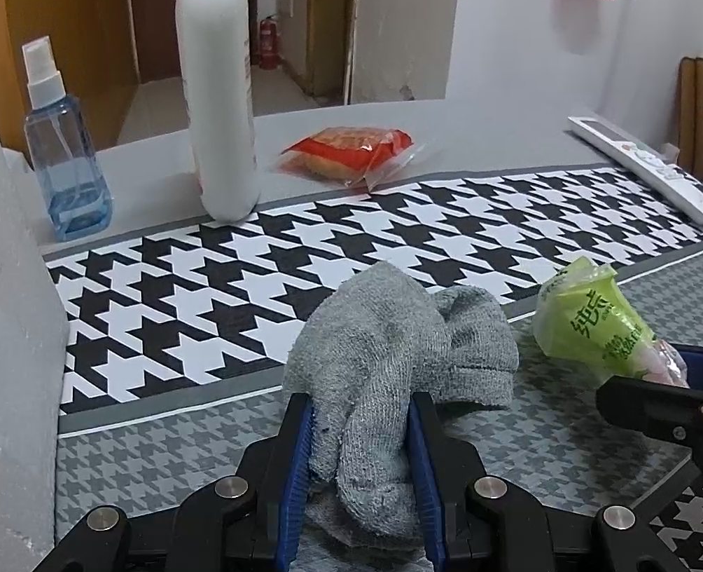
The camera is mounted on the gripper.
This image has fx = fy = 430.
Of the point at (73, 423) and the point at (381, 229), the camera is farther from the point at (381, 229).
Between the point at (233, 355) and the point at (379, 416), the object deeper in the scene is the point at (233, 355).
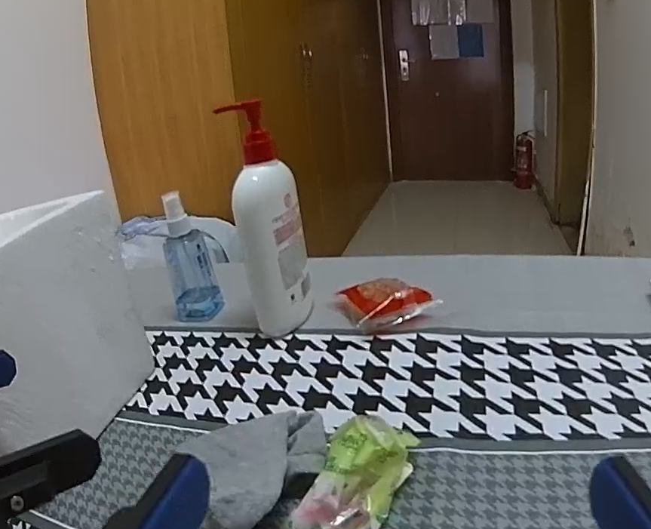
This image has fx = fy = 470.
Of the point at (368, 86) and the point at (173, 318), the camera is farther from the point at (368, 86).
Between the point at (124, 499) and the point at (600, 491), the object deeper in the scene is the point at (124, 499).
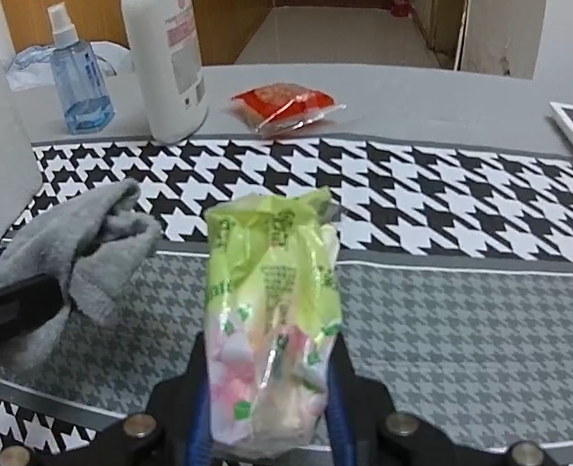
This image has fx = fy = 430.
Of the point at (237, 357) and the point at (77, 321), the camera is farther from the point at (77, 321).
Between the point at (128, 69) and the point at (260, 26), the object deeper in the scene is the point at (260, 26).
